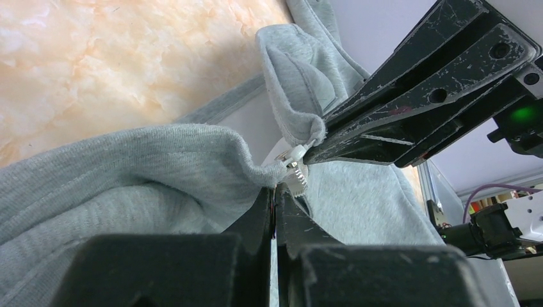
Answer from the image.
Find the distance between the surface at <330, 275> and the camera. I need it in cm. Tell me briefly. The camera is separated from the surface at <330, 275> by 3.1 cm.
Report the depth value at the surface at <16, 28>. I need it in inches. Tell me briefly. The distance from the camera to the surface at <16, 28> is 7.0 in.
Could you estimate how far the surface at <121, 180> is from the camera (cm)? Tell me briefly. The surface at <121, 180> has a depth from the camera of 16.0 cm.
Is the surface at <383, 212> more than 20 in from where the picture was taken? Nope
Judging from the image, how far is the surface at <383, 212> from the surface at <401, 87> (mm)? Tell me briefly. As the crow flies, the surface at <383, 212> to the surface at <401, 87> is 283 mm.
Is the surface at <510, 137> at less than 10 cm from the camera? Nope
